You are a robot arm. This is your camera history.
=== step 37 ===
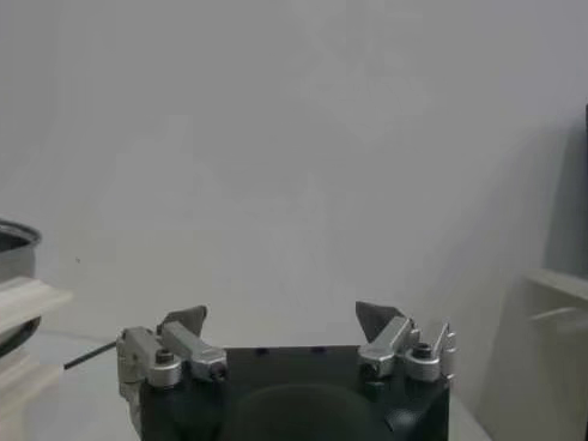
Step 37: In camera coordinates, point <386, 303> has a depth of 63.5 cm.
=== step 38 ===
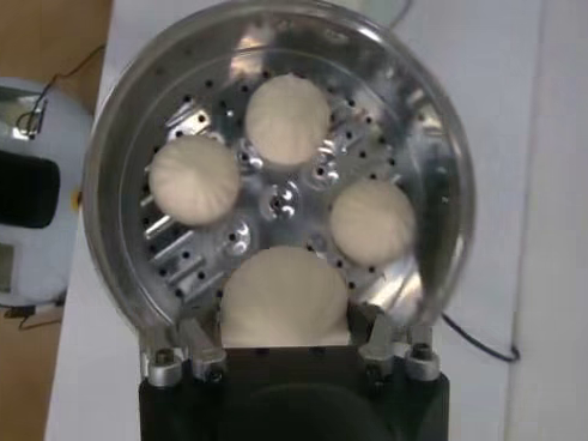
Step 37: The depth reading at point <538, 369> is 64.4 cm.
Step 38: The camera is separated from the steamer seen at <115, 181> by 33.0 cm.
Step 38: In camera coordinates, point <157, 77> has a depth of 32.7 cm.
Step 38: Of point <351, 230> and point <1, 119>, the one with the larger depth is point <1, 119>.
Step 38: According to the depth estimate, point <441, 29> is 57.0 cm from the camera.
